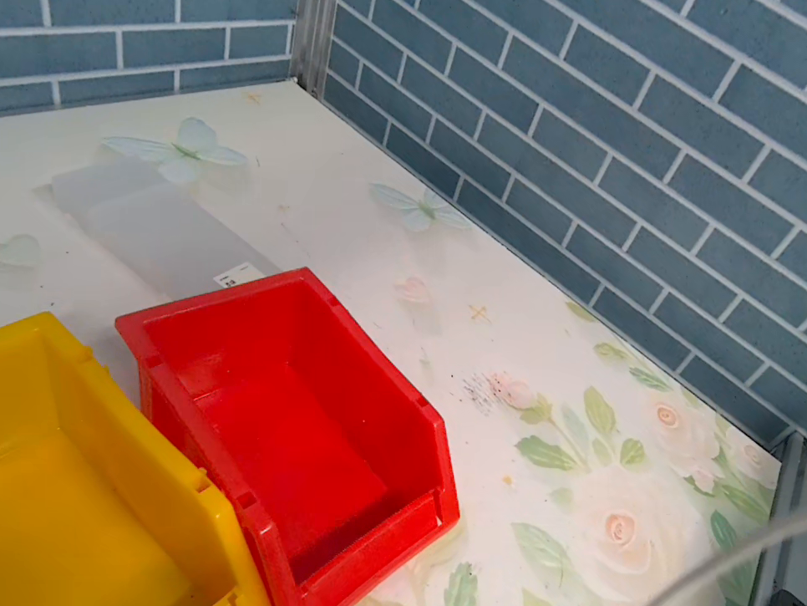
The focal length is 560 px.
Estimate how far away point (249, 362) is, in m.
0.37
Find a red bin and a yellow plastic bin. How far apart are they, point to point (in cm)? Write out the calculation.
Red bin: pixel (271, 387), depth ≈ 38.8 cm
Yellow plastic bin: pixel (3, 554), depth ≈ 27.2 cm
Gap in the image plane ≈ 10.8 cm
Depth gap = 38.8 - 27.2 = 11.6 cm
Distance = sqrt(gap in the image plane^2 + depth gap^2) = sqrt(10.8^2 + 11.6^2) = 15.8 cm
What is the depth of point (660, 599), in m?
0.39
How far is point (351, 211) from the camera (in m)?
0.56
